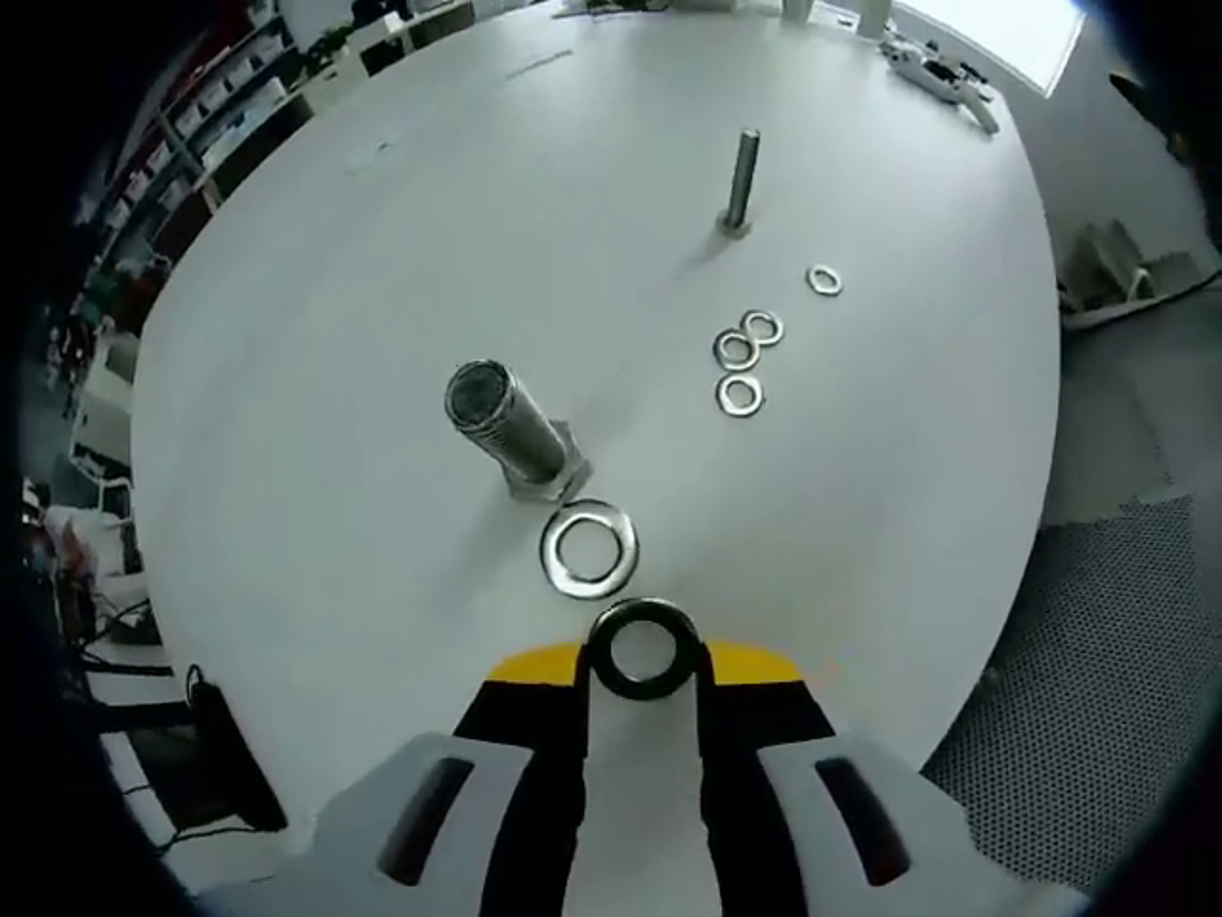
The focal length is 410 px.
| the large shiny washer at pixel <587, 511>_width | 0.036 m |
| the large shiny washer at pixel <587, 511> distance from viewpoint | 0.148 m |
